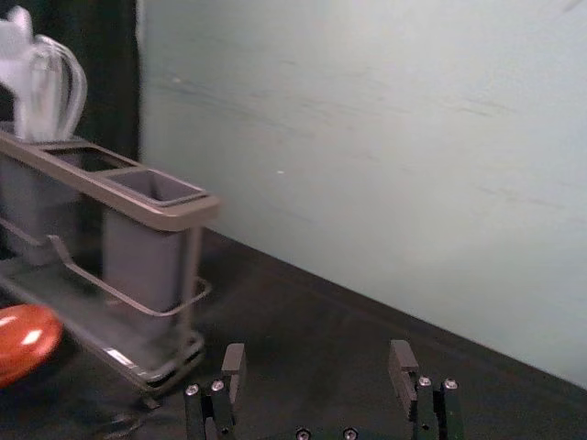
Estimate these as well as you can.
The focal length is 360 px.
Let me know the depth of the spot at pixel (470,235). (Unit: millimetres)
The camera is 710 millimetres from the spot at pixel (470,235).
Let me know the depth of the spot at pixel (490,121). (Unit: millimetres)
The camera is 644 millimetres from the spot at pixel (490,121).
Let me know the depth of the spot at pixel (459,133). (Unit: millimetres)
The camera is 670 millimetres from the spot at pixel (459,133).
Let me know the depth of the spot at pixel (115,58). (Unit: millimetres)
The camera is 861 millimetres from the spot at pixel (115,58).
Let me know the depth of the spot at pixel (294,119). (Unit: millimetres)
The camera is 792 millimetres from the spot at pixel (294,119).
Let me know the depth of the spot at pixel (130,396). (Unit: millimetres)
The camera is 284 millimetres from the spot at pixel (130,396).
